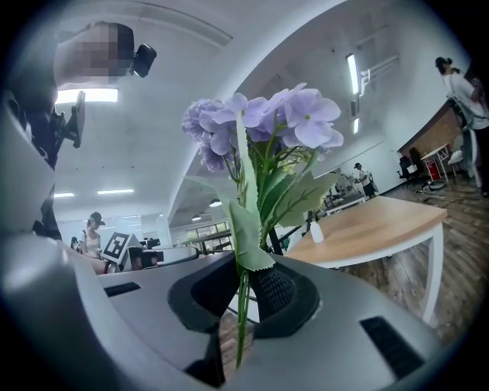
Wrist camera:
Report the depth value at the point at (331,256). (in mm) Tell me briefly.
Estimated at 401 millimeters.
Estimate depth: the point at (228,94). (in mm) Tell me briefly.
I'd estimate 975 millimeters.
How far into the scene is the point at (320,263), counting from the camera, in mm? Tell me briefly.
It's roughly 420 millimeters from the lens.
